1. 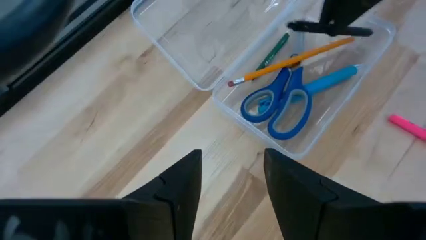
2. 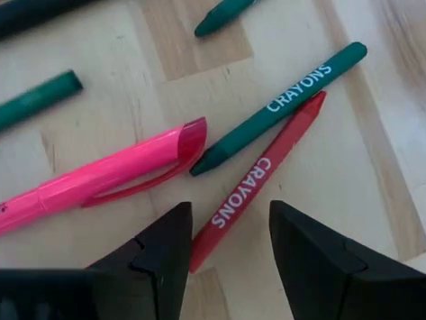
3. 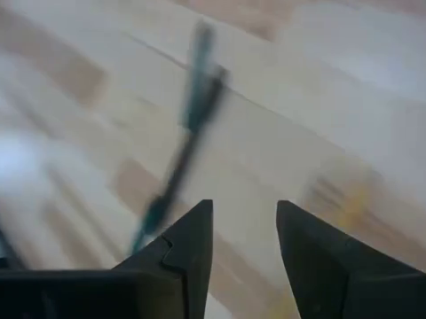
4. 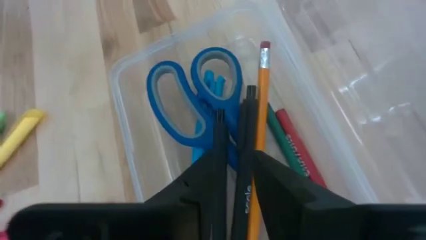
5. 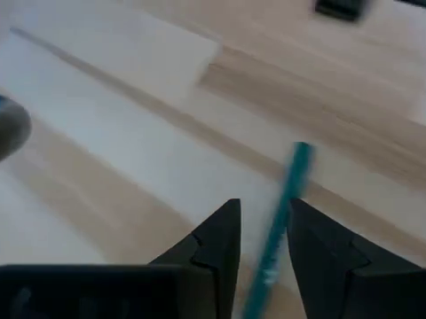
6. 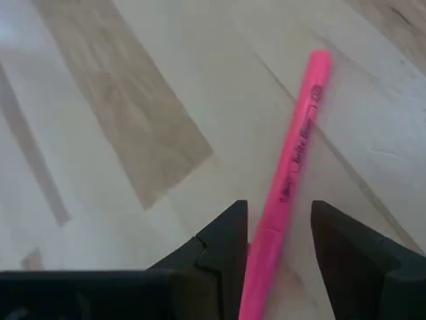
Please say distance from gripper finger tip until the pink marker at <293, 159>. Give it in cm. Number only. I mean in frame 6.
2.3
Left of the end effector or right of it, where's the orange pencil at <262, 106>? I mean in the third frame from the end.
right
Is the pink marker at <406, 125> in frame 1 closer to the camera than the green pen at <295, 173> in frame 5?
No.
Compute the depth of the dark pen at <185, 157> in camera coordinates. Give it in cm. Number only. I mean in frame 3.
23.5
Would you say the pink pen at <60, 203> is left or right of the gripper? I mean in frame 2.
left
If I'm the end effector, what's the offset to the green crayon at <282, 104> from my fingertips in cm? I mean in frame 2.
2.0 right, 3.9 up, 1.8 forward
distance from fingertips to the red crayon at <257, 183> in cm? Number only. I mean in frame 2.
1.5
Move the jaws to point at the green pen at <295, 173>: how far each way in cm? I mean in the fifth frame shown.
1.4 right, 0.9 up
